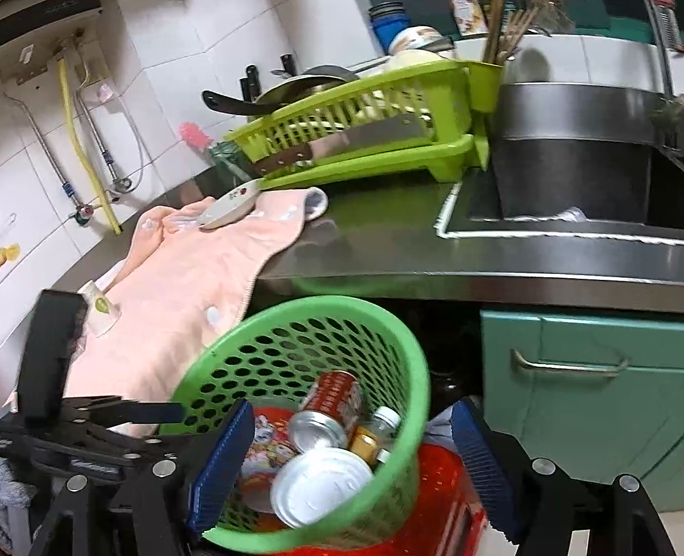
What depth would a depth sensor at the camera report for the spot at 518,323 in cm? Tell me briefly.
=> Roughly 27.5 cm.
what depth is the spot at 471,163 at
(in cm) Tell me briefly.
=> Approximately 46.0 cm.
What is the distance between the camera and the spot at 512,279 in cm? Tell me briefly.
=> About 25.3 cm from the camera.
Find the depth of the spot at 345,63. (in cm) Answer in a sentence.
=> That's 66.7 cm.
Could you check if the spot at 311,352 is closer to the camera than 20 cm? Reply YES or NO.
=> NO
